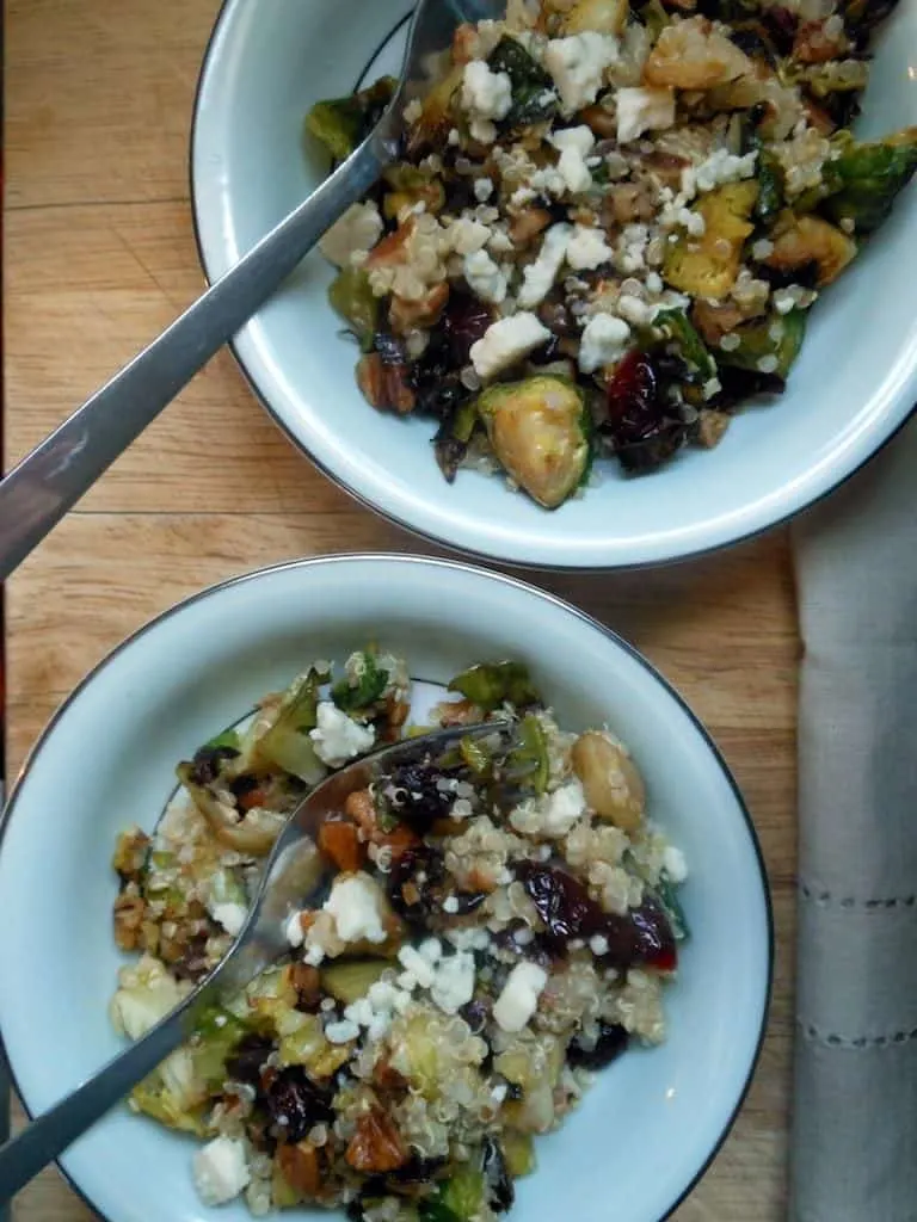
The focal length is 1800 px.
1. Give your best guess for how wide the quinoa salad seen at [400, 948] is.
a. 0.12 m
b. 0.06 m
a.
2. What width must the gripper clear to close on the green leafy bit seen at [497, 685]?
0.01 m.
3. the brussels sprout seen at [540, 436] how wide
a. 0.01 m
b. 0.02 m
b.
